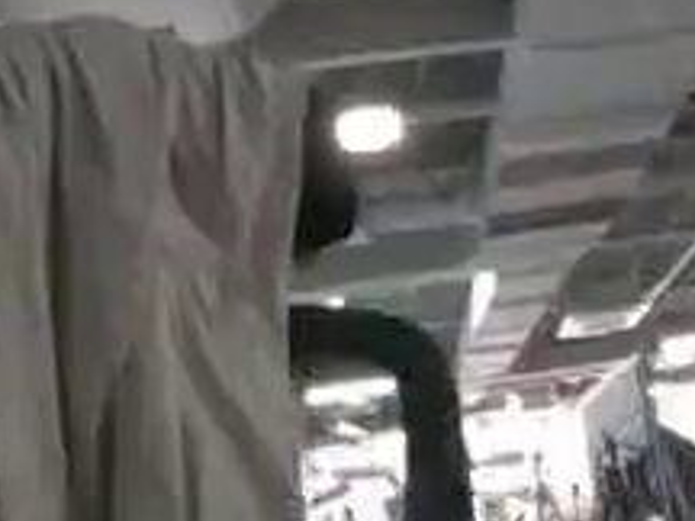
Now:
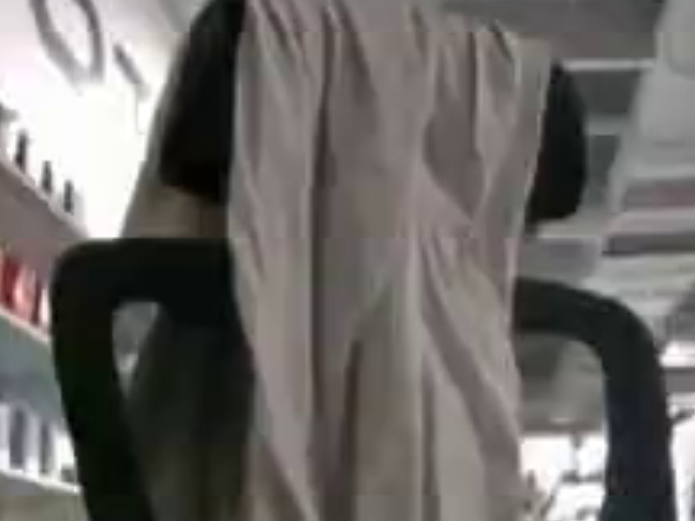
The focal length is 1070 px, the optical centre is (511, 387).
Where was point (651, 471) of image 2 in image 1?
[449, 495]
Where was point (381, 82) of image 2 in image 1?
[116, 128]
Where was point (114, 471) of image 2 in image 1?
out of view
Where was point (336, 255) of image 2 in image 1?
[79, 314]
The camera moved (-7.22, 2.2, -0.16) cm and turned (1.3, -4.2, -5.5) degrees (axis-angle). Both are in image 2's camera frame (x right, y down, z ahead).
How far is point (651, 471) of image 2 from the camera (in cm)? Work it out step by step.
In image 1: (449, 495)
Lens distortion: small
With the camera's turn undone = (449, 495) rotated by (-1.3, 4.2, 5.5) degrees = (516, 517)
Disparity in x = 516 - 651 = -135 px
Pixels from centre = 516 - 511 = 5 px
Depth = (focal length · move right - pixels from centre · move ahead) / disparity = (1070 · (-7.22) - 5 · (-0.16)) / (-135) = (-7725.4 - (-0.8)) / (-135) = -7724.6 / (-135) = 57.2 cm
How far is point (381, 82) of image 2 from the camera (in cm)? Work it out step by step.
In image 1: (116, 128)
Lens distortion: small
With the camera's turn undone = (116, 128) rotated by (-1.3, 4.2, 5.5) degrees = (229, 127)
Disparity in x = 229 - 381 = -152 px
Pixels from centre = 229 - 511 = -282 px
Depth = (focal length · move right - pixels from centre · move ahead) / disparity = (1070 · (-7.22) - (-282) · (-0.16)) / (-152) = (-7725.4 - 45.12) / (-152) = -7770.52 / (-152) = 51.1 cm
